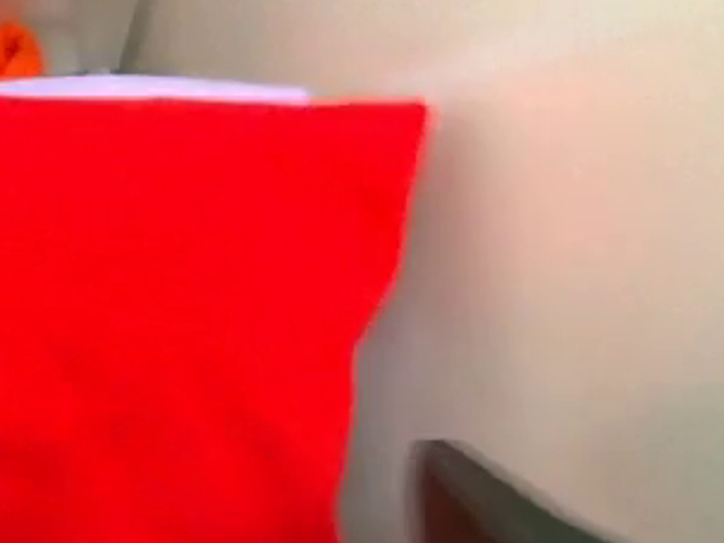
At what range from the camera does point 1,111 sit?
0.576ft

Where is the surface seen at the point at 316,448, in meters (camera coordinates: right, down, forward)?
(-0.010, 0.038, 0.198)

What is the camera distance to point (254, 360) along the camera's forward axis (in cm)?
19.2

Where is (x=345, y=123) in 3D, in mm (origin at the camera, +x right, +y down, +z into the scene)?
(-4, -30, 197)

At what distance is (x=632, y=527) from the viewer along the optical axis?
0.502ft

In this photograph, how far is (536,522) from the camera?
0.109 m

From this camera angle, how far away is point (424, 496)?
0.146 metres

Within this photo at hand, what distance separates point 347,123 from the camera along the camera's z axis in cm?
19.7

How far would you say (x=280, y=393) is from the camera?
195 mm

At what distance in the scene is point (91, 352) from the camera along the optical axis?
0.179m

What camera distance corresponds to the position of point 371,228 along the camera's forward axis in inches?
7.86

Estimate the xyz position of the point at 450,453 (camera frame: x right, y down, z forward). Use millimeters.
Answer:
(13, 27, 138)
